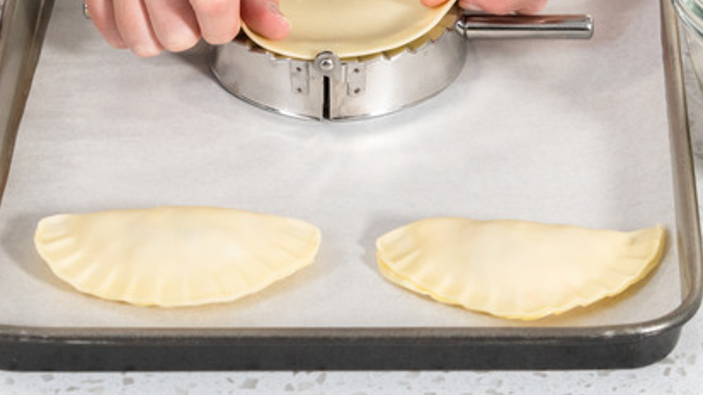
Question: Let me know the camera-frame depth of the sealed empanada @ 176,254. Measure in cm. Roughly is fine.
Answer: About 86 centimeters.

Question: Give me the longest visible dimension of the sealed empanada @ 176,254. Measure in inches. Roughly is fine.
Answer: Somewhere around 5 inches.

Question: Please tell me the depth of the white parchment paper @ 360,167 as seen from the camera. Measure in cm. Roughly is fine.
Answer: It's about 93 centimeters away.

